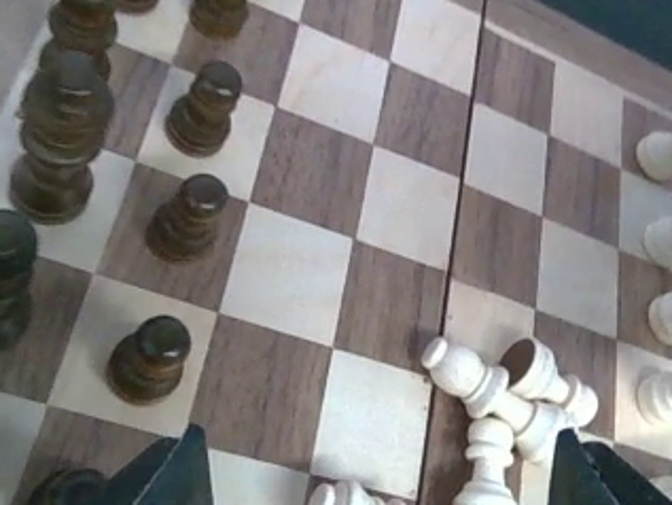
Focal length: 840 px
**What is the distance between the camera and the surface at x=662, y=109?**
0.291m

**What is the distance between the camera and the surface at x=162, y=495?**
0.078m

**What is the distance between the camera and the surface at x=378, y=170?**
0.232m

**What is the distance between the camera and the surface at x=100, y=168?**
0.201m

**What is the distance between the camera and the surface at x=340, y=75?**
0.239m

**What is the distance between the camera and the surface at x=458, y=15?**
0.266m

